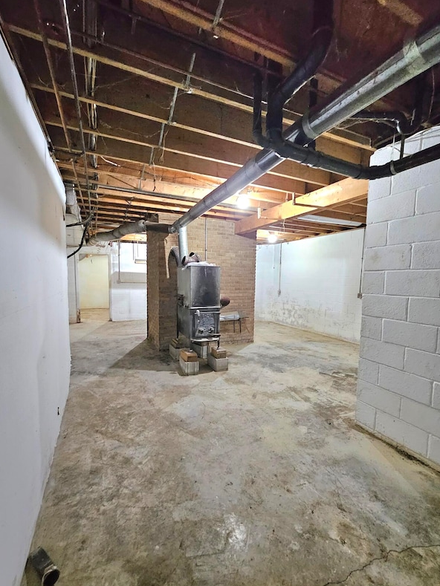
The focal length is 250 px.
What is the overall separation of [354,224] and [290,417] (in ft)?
14.3

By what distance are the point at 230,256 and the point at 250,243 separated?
1.80 ft

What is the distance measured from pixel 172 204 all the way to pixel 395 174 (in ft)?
10.0

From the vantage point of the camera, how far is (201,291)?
371cm

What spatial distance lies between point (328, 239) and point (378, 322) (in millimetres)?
4573

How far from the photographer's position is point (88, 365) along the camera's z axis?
3817 millimetres

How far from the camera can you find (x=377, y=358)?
211cm

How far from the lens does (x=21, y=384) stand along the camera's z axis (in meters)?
1.18

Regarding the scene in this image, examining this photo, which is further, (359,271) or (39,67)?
(359,271)

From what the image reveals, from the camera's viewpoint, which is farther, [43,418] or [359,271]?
[359,271]

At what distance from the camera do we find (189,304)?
3.70m

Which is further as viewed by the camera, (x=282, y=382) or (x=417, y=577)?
(x=282, y=382)

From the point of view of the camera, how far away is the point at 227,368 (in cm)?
370

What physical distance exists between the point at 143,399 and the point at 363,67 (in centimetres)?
307

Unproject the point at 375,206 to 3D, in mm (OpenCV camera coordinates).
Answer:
(1319, -725, 2165)

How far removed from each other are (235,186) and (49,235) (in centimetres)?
160

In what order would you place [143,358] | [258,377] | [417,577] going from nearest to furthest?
[417,577], [258,377], [143,358]

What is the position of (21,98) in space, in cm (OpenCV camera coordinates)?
(-106, -104, 139)

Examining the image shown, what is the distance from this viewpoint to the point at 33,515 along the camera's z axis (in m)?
1.24

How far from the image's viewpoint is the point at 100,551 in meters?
1.16

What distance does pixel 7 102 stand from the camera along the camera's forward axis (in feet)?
3.80

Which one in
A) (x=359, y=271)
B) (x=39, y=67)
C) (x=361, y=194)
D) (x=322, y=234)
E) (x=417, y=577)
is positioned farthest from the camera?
(x=322, y=234)

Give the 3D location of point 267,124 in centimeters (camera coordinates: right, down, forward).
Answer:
(27, -96, 148)
